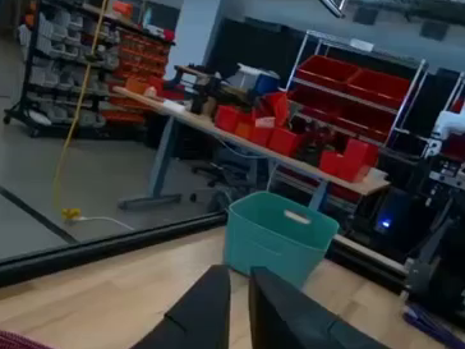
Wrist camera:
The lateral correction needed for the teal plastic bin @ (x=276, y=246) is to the right.
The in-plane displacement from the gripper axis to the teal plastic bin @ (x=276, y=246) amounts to 7.8 cm right and 16.2 cm down.
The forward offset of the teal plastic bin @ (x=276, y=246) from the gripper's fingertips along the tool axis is 39.5 cm.
